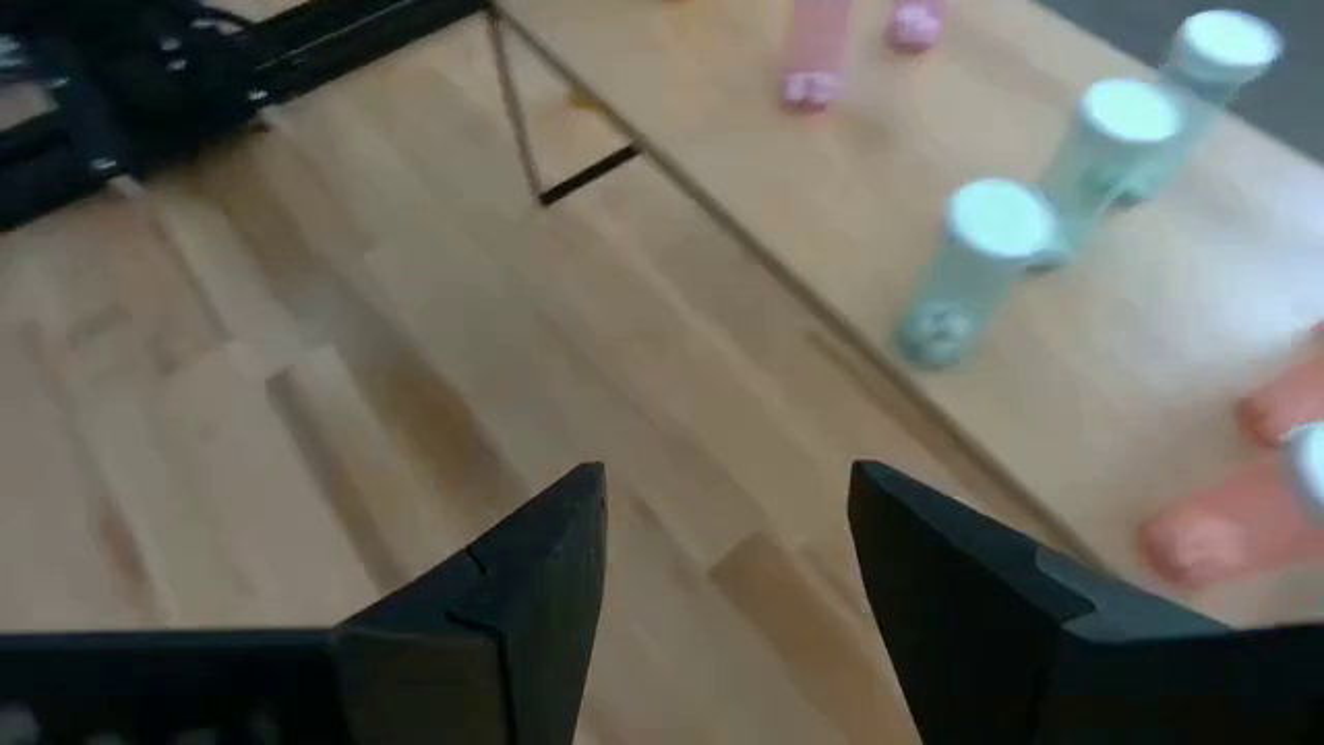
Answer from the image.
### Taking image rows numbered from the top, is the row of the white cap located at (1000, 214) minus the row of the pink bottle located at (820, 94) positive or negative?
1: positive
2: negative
1: positive

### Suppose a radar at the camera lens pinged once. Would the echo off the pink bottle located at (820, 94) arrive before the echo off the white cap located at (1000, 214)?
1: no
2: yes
1: no

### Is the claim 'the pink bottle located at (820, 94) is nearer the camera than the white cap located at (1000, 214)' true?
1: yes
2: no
2: no

